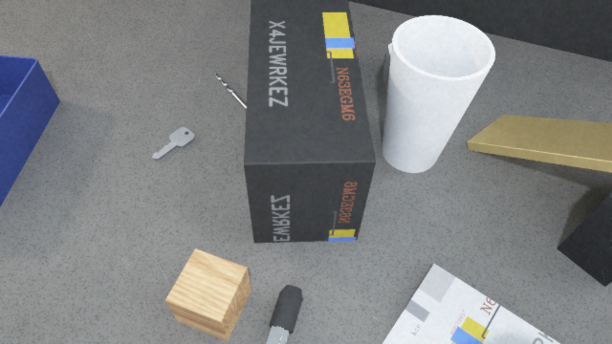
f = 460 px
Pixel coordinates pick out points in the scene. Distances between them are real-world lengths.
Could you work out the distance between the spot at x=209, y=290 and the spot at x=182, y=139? 16 cm
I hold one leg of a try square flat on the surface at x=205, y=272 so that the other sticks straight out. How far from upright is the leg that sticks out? 0°
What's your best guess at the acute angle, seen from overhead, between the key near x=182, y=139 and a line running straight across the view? 49°
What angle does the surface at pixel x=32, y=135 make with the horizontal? 90°
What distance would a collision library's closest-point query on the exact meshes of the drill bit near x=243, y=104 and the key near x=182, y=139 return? 5 cm
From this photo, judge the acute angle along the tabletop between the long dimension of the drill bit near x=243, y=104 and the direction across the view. 53°
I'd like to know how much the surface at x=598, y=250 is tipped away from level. 90°
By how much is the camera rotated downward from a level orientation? 53°
